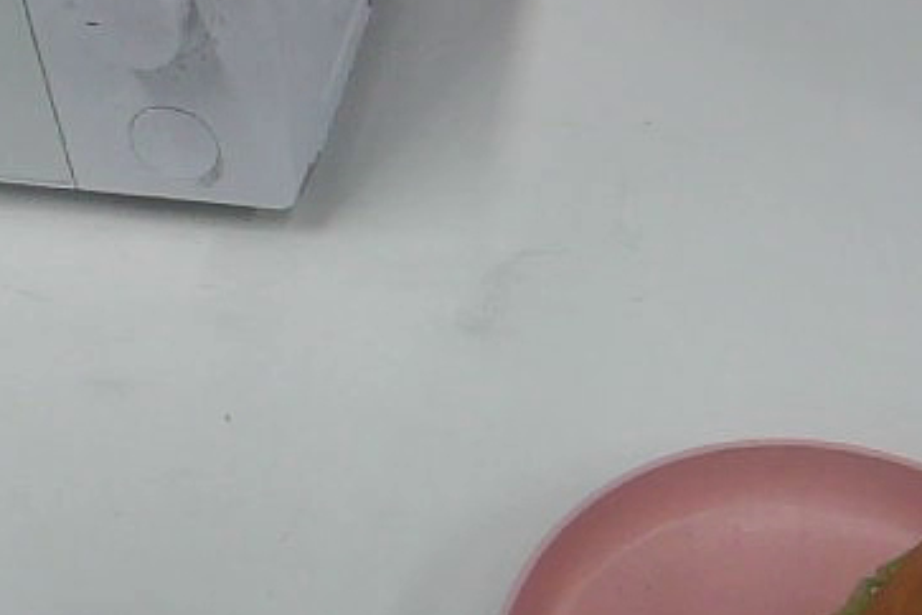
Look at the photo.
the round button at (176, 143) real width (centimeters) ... 3.6
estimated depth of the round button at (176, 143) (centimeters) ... 50.7
